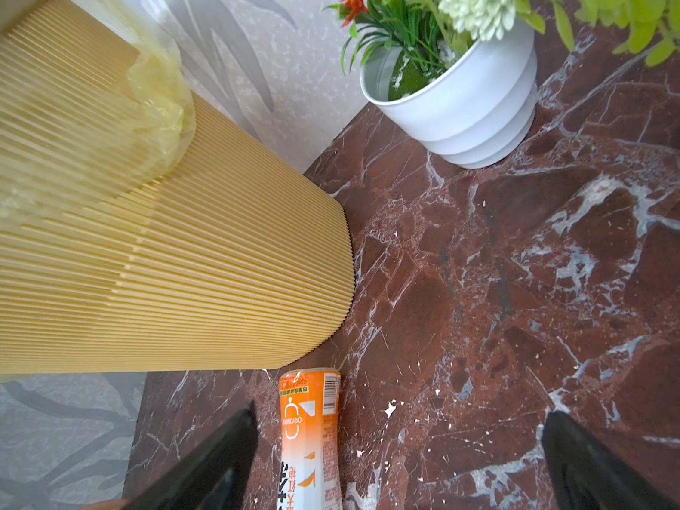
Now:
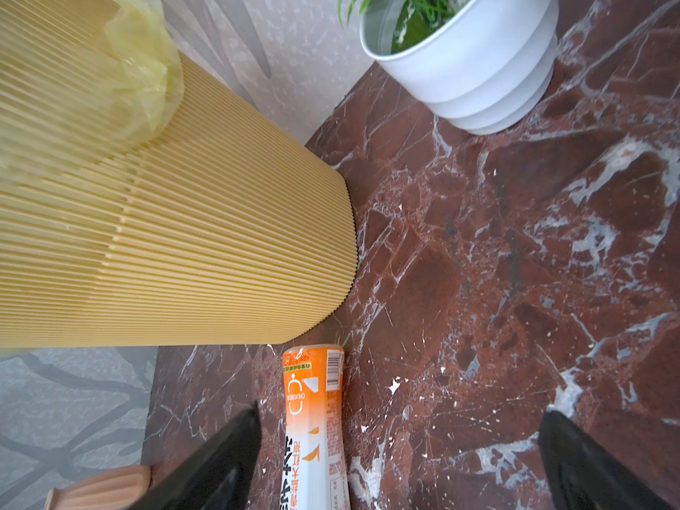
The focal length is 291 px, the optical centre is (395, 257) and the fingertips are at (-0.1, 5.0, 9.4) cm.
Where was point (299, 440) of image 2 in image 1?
[295, 466]
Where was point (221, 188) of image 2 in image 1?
[227, 218]
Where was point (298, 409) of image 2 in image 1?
[294, 433]
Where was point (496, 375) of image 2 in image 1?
[488, 396]
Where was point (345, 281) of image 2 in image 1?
[342, 305]
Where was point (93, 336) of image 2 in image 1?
[93, 362]
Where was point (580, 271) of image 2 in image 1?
[563, 296]
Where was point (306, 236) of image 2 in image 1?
[304, 262]
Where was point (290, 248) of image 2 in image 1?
[289, 274]
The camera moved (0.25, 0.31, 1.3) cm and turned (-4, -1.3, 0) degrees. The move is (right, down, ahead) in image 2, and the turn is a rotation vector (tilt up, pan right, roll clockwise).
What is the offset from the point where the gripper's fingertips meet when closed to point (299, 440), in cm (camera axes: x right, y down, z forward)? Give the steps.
Same point in image 1: (295, 466)
Lens distortion: small
Without the rotation = (295, 466) rotated by (4, 1.3, 0) degrees = (307, 435)
Parallax in x = 307 - 299 = 8 px, too small to triangulate
Depth by eye: about 24.6 cm
Right of the camera: about -8.1 cm
Down from the camera: about 14.5 cm
Offset = (right, down, depth) - fingertips = (-8.1, 14.5, 24.6) - (-0.1, 5.0, 9.4) = (-8.0, 9.5, 15.2) cm
Is that point where the fingertips would close? no
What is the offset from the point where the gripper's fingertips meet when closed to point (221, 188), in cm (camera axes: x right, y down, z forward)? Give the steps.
Same point in image 1: (227, 218)
Lens distortion: small
Without the rotation = (227, 218) rotated by (4, 1.3, 0) degrees = (234, 198)
Parallax in x = 234 - 221 = 13 px
Pixels from centre = 234 - 395 = -161 px
Depth = (focal length * move right - pixels from centre * move ahead) / parallax = (291 * 0.25 - (-161) * 1.3) / 13 = (72.75 - (-209.3)) / 13 = 282.05 / 13 = 21.7 cm
Right of the camera: about -13.0 cm
Down from the camera: about -4.8 cm
Offset = (right, down, depth) - fingertips = (-13.0, -4.8, 21.7) - (-0.1, 5.0, 9.4) = (-12.9, -9.8, 12.3) cm
Is that point where the fingertips would close? no
